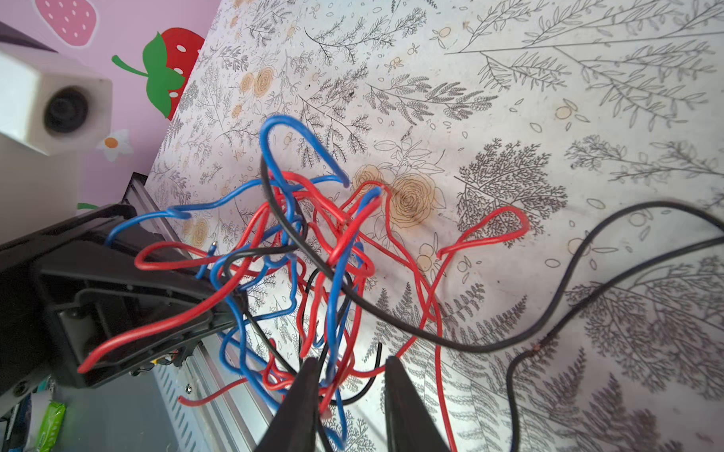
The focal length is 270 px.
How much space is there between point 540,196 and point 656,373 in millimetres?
85

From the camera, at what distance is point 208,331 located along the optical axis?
0.13 meters

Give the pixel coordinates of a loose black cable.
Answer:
[558,296]

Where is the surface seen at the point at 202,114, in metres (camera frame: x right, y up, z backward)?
(-0.253, 0.166, -0.408)

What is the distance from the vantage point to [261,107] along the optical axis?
322 millimetres

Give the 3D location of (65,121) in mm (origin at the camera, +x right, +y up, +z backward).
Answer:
(-119, 39, -101)

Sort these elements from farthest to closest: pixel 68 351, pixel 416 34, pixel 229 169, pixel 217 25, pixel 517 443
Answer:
pixel 217 25, pixel 229 169, pixel 416 34, pixel 517 443, pixel 68 351

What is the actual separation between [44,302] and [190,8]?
0.58 meters

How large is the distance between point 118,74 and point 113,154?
5.28 inches

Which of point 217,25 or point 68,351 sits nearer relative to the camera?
point 68,351

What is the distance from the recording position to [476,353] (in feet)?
0.51

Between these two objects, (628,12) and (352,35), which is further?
(352,35)

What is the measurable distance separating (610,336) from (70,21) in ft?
2.31

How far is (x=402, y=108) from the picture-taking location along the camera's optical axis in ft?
0.70

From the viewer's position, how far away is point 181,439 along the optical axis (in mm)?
272

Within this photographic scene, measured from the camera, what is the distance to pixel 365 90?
237 mm

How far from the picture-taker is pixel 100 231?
0.13 metres

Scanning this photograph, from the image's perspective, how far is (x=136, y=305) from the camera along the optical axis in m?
0.14
